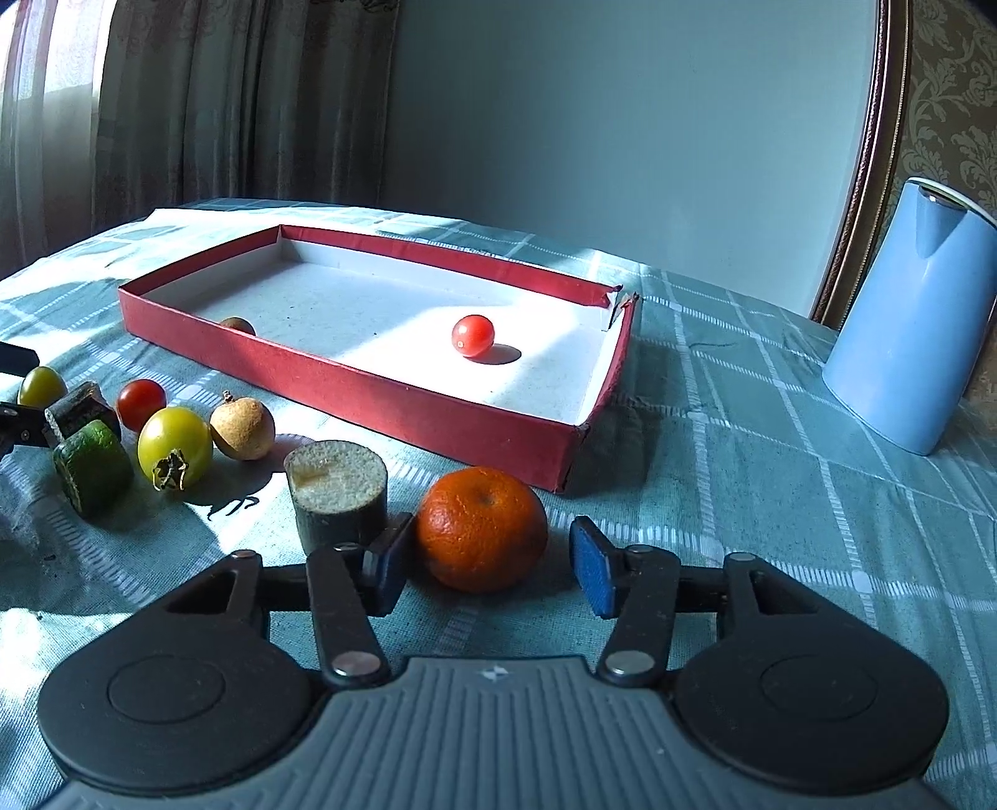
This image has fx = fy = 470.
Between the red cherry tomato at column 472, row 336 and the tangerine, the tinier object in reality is the red cherry tomato.
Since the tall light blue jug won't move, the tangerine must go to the right in the image to meet it.
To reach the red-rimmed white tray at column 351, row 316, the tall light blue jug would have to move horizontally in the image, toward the left.
